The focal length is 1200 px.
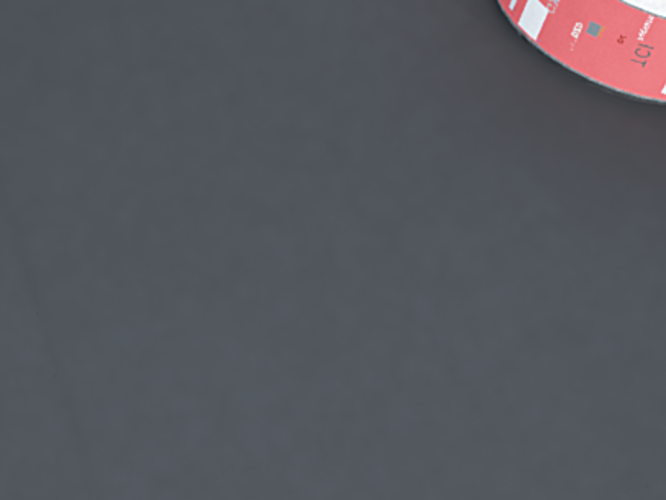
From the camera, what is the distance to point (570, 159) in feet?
1.038

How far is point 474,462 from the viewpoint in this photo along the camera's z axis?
0.780 feet

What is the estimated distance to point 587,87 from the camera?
1.124 feet

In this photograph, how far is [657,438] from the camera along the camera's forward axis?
254 millimetres

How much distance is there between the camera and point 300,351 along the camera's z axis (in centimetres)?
24.7

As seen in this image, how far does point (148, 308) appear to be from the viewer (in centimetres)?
24.5

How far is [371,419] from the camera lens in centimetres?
23.9

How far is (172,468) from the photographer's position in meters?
0.220

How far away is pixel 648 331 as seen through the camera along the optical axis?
0.908 ft
